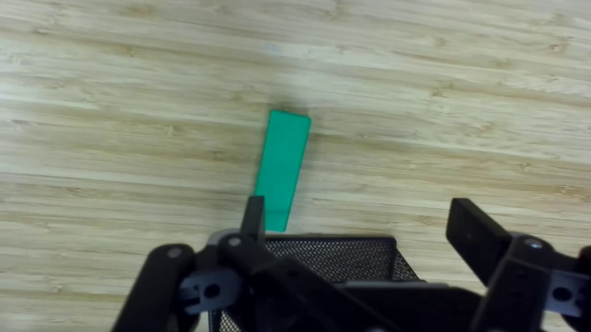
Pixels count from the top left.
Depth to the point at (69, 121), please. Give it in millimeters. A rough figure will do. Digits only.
233
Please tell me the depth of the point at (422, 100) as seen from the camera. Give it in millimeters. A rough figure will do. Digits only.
258
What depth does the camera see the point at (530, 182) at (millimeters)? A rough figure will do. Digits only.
290
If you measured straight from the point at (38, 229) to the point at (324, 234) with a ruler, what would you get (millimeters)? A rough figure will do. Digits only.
219
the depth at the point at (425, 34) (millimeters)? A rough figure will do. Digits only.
245
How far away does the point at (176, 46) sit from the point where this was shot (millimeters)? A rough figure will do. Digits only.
228
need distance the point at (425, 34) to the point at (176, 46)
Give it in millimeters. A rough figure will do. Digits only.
175
